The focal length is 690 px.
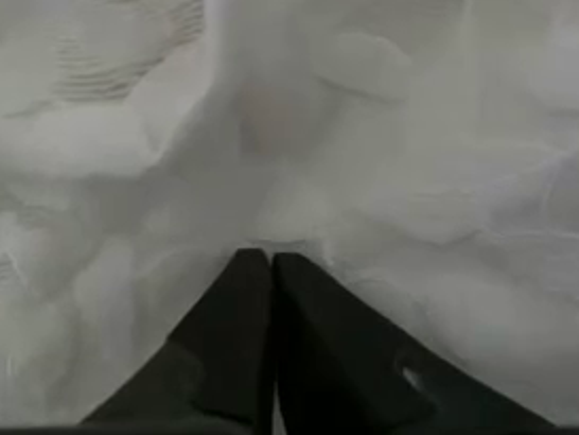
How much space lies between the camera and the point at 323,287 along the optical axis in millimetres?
94

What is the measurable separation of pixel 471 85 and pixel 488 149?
0.40 inches

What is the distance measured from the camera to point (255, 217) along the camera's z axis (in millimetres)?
112

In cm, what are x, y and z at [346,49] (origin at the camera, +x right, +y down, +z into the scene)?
(0.9, -2.6, 10.6)

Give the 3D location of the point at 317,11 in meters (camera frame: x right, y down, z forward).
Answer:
(0.004, -0.032, 0.106)

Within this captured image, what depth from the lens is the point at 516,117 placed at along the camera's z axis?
10.2 centimetres

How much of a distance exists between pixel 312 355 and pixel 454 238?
33 millimetres

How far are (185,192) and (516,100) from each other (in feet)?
0.170

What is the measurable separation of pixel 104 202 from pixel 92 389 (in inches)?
1.22

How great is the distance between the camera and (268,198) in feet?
0.366

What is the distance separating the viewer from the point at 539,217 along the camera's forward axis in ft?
0.329

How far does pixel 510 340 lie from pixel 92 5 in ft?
0.272

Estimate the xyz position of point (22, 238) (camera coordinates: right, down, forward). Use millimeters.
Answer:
(-46, 4, 114)

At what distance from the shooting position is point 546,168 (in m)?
0.099

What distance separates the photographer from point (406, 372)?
0.232ft

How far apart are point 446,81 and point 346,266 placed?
0.104 feet

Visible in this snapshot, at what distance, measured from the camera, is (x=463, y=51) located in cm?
10.6

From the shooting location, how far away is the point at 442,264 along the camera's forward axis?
0.342 ft
